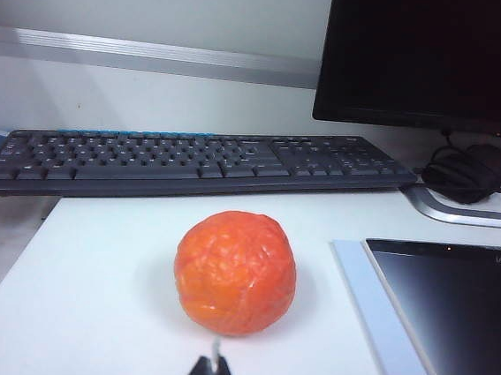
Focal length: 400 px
If the white platform at [96, 306] and the orange at [236, 273] traded places, would the white platform at [96, 306] end up to the right or left of the orange at [236, 273]? Answer: right
Would pulling the white platform at [96, 306] toward the orange at [236, 273] mean dragging it to the left in the image? Answer: no
